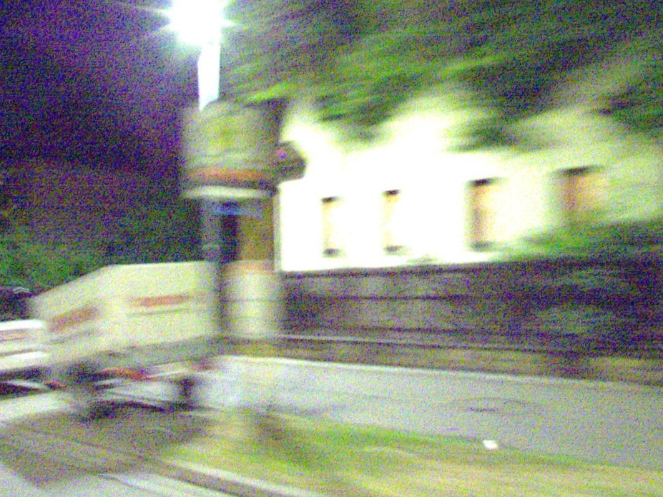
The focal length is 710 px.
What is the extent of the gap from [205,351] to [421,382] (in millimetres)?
2877

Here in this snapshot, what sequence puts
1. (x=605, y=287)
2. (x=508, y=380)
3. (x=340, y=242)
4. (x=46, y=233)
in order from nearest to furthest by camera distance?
(x=605, y=287) < (x=508, y=380) < (x=340, y=242) < (x=46, y=233)

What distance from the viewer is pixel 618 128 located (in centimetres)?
629

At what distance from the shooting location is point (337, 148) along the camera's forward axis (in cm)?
1609

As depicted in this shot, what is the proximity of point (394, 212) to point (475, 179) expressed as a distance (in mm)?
2367

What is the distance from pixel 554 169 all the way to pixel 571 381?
4.95m

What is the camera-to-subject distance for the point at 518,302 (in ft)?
30.9

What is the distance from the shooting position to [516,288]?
934 cm

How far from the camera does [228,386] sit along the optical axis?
32.2ft

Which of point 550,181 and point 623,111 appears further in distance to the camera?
point 550,181

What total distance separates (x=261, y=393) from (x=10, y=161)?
2537cm

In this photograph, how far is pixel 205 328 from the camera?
26.6ft

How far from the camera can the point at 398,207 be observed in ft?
50.3

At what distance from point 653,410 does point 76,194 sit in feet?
94.8

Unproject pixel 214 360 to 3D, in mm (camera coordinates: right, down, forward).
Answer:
(-1326, 1248, 8177)

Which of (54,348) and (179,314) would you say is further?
(54,348)

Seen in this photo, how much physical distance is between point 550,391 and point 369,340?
347 centimetres

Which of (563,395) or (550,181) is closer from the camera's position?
(563,395)

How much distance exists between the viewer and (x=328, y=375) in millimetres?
10441

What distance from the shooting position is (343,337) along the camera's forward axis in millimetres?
11701

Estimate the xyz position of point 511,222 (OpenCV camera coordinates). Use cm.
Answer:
(334, -46, 1304)

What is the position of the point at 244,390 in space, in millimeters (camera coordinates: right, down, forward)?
(-1144, 1837, 9415)

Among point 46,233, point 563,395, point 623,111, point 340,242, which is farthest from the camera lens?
point 46,233
